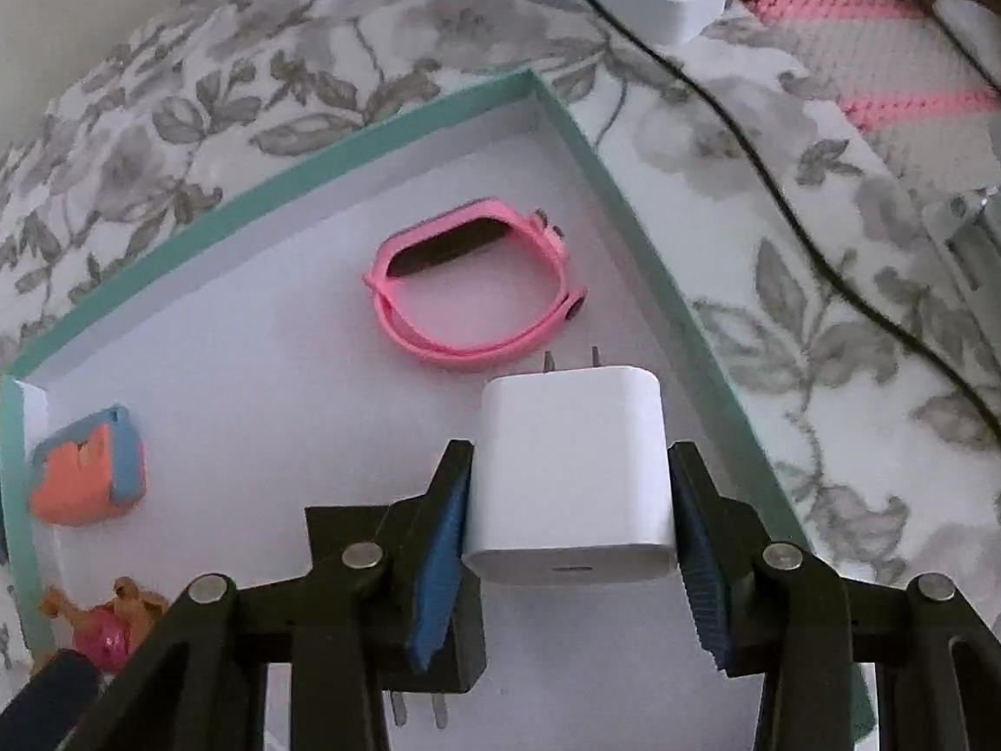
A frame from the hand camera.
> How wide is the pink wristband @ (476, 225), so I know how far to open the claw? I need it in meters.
roughly 0.061 metres
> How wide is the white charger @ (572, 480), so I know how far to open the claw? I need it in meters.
roughly 0.040 metres
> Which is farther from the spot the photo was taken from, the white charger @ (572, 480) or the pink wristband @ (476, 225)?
the pink wristband
